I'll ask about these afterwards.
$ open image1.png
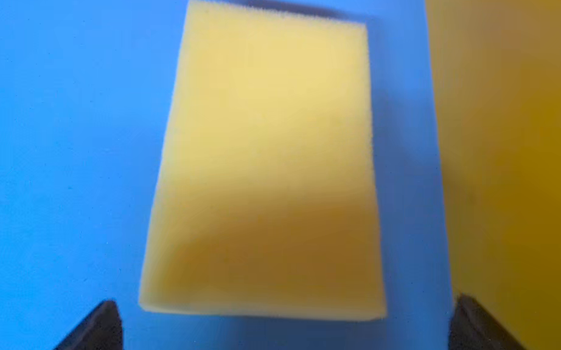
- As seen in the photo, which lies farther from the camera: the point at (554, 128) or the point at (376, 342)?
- The point at (376, 342)
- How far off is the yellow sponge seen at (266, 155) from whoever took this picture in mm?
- 137 mm
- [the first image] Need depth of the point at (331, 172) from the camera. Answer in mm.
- 140 mm
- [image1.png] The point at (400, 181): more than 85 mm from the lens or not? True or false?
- True
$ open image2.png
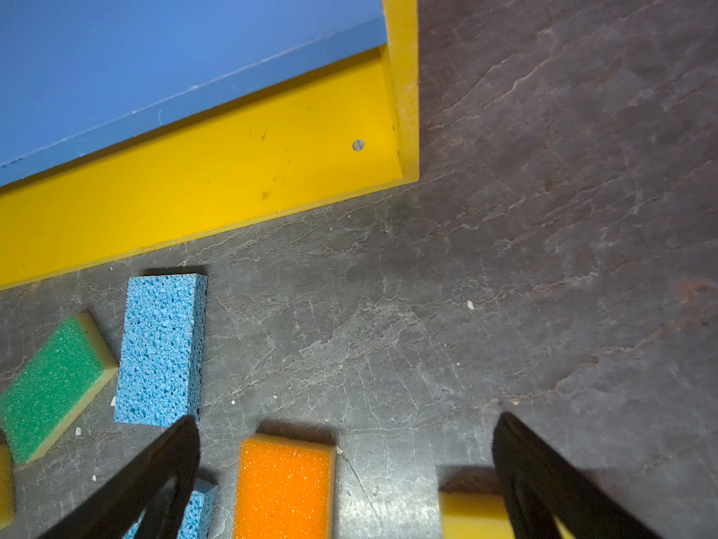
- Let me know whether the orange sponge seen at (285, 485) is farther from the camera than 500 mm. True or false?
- False
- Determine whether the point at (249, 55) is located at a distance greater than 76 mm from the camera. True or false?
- True
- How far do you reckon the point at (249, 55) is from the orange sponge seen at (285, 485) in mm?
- 240 mm
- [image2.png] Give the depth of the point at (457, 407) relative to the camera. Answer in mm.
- 217 mm
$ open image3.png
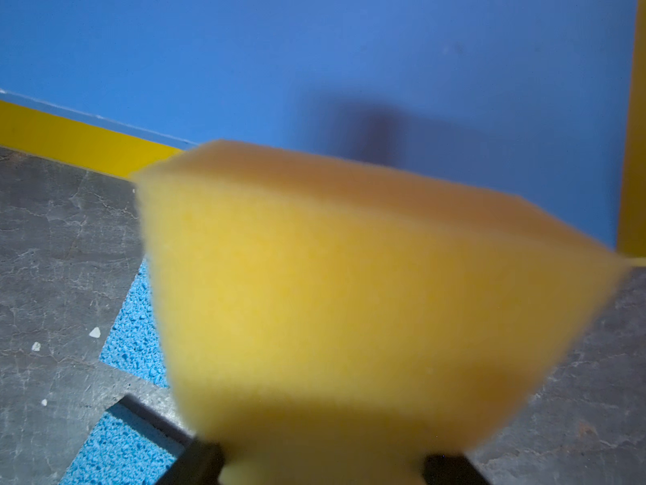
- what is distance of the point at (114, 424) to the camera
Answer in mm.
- 215 mm
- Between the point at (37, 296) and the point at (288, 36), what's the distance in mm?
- 290 mm
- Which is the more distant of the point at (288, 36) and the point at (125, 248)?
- The point at (125, 248)
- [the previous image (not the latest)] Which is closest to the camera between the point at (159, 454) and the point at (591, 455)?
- The point at (159, 454)
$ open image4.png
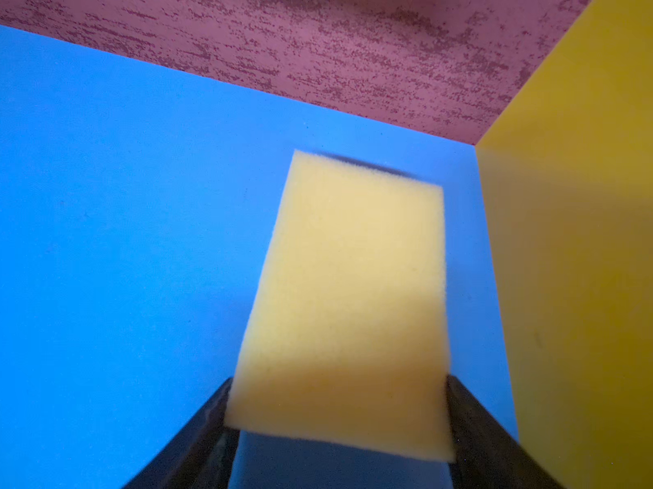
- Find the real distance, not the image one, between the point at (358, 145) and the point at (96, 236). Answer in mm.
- 139 mm
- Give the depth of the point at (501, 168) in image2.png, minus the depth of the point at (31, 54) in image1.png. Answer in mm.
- 75 mm
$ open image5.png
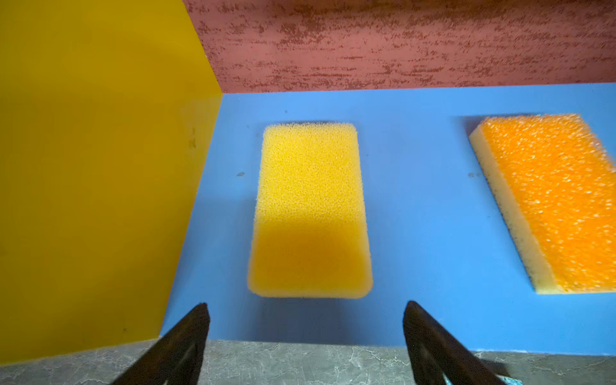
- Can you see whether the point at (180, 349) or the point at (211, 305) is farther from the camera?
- The point at (211, 305)
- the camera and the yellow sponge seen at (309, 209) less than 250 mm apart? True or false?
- True
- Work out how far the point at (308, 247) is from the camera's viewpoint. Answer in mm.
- 129 mm
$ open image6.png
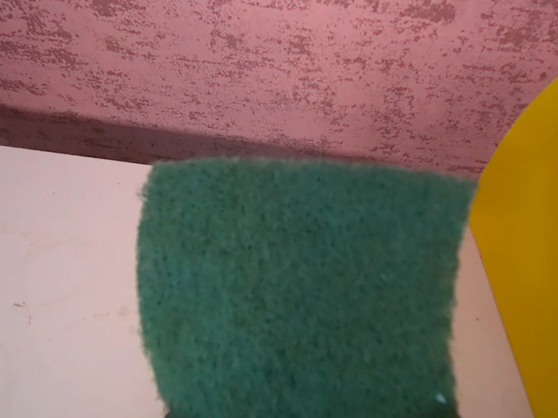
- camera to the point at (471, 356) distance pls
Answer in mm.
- 137 mm
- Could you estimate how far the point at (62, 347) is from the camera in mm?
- 135 mm
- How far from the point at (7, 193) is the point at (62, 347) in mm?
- 95 mm
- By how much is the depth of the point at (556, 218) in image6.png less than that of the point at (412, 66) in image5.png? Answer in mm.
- 249 mm
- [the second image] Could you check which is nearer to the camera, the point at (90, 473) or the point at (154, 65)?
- The point at (154, 65)
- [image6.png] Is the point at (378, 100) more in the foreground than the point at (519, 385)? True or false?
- False
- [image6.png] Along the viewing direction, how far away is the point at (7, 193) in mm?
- 186 mm
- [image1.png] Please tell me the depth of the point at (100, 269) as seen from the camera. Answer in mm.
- 144 mm
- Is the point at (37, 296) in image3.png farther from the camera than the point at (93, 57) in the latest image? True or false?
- False
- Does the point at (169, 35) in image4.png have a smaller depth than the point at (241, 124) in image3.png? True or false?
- False
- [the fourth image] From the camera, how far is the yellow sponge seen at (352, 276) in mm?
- 99 mm
